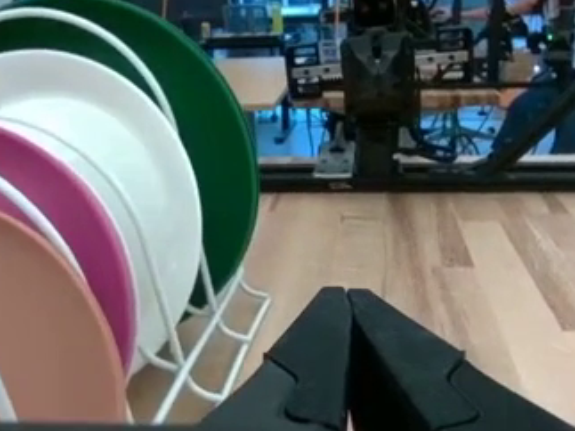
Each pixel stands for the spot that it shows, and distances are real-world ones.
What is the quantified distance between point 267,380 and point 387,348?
0.062 feet

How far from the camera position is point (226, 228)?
1.421 feet

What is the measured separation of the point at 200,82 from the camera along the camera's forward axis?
41.9cm

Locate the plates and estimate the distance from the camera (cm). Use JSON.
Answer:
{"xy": [86, 211], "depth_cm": 28.3}

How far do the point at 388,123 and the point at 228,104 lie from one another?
39.4 centimetres

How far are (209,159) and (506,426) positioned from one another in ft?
1.260

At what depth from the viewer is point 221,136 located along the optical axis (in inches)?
16.67

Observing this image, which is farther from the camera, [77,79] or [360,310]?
[77,79]

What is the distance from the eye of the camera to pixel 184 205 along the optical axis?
1.195 ft

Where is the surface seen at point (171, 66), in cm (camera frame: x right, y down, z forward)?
(-8.4, -10.8, 41.9)

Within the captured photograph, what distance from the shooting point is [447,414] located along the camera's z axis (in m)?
0.061

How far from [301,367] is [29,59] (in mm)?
368

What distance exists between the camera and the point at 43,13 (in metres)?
0.386

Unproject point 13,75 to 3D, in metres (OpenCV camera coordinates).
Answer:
(-0.179, -0.091, 0.376)

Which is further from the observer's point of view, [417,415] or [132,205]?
[132,205]

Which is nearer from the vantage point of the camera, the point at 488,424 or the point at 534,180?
the point at 488,424

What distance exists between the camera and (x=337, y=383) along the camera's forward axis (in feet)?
0.224

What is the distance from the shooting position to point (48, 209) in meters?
0.284
